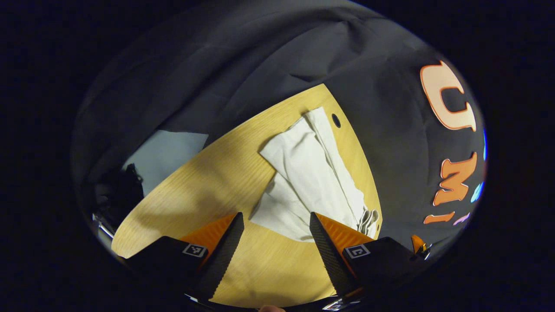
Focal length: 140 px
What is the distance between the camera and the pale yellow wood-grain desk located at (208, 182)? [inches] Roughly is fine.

about 6 in

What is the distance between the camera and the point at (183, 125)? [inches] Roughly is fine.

about 23 in

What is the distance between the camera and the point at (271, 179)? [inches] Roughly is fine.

about 8 in

